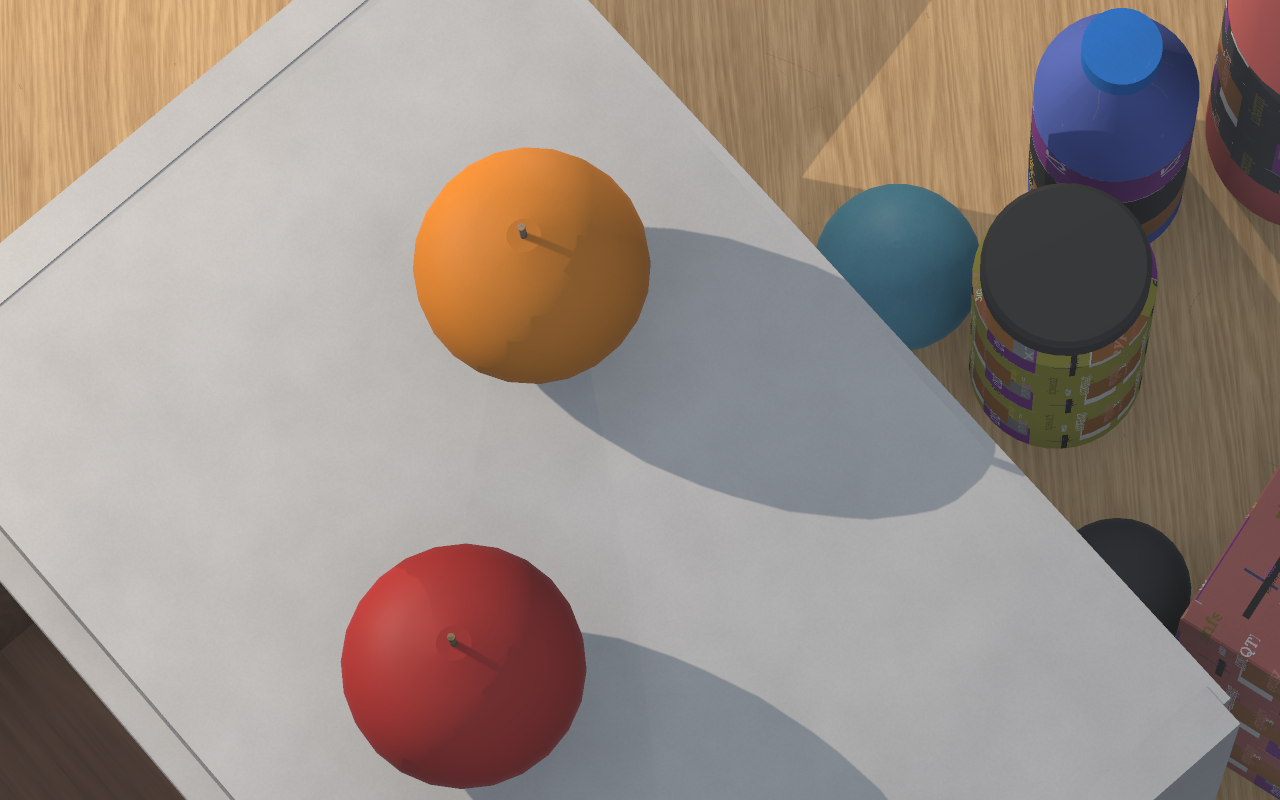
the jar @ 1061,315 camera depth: 6.1 ft
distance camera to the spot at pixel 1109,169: 6.3 ft
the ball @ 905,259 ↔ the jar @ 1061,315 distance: 0.4 ft
